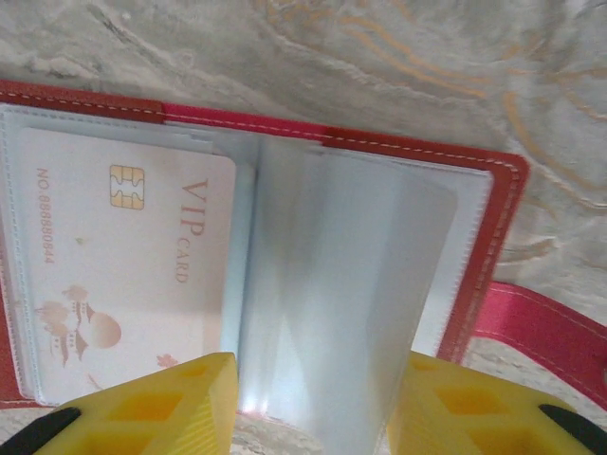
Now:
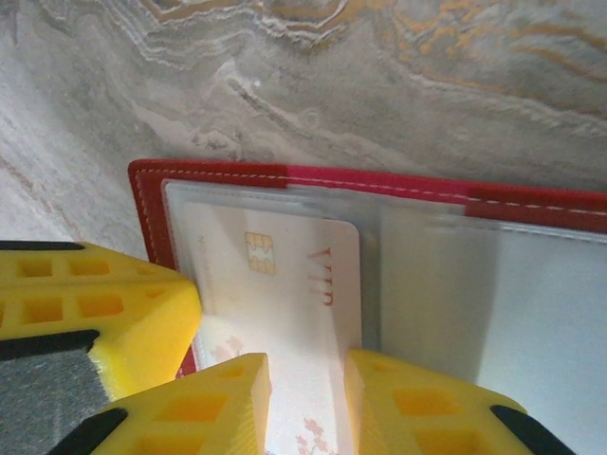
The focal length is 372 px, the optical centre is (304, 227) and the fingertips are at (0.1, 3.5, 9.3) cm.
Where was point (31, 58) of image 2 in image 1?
out of view
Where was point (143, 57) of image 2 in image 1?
out of view
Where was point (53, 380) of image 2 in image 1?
out of view
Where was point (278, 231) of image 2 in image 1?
[151, 164]
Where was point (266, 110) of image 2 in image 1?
[135, 44]
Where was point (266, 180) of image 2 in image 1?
[140, 114]
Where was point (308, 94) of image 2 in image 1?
[184, 36]
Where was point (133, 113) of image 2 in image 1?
out of view
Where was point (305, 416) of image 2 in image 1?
[160, 353]
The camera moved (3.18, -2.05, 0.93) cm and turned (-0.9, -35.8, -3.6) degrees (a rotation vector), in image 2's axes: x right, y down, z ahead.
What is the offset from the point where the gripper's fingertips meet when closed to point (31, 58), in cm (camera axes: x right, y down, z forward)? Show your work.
Same point in image 1: out of view, so can't triangulate
Depth by eye ≈ 14.0 cm
Right of the camera ≈ -10.4 cm
Down from the camera ≈ -6.5 cm
From the fingertips = (right, down, depth) - fingertips = (-10.4, -6.5, 14.0) - (0.1, 3.5, 9.3) = (-10.5, -10.0, 4.7) cm
Between the fingers? no
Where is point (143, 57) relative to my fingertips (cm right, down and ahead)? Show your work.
Same point in image 1: out of view, so can't triangulate
Depth by eye ≈ 10.7 cm
Right of the camera = (x - centre x) × depth / focal length = (143 - 304) × 10.7 / 372 = -4.6 cm
Down from the camera = (y - centre y) × depth / focal length = (57 - 227) × 10.7 / 372 = -4.9 cm
From the fingertips = (right, down, depth) - fingertips = (-4.6, -4.9, 10.7) - (0.1, 3.5, 9.3) = (-4.7, -8.4, 1.4) cm
Between the fingers? no
